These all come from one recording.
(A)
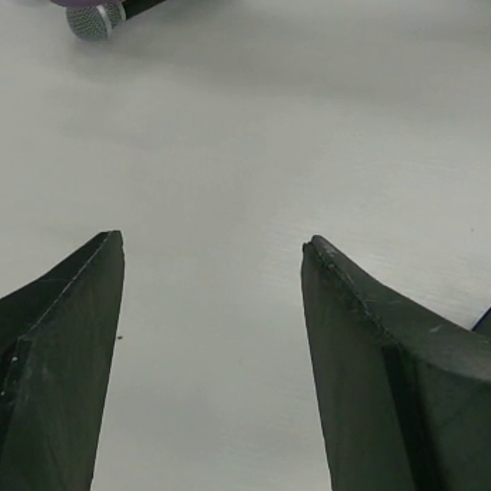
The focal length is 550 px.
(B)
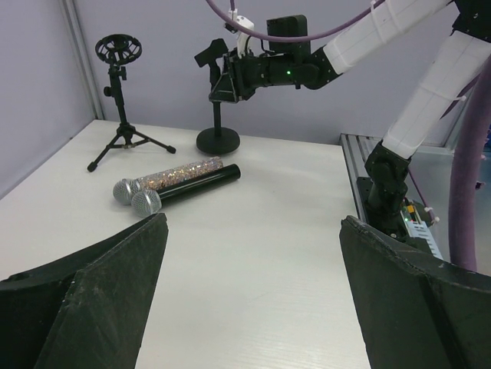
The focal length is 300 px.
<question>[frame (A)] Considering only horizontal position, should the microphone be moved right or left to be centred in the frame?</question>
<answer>Right</answer>
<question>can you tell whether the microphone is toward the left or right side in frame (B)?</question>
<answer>Left</answer>
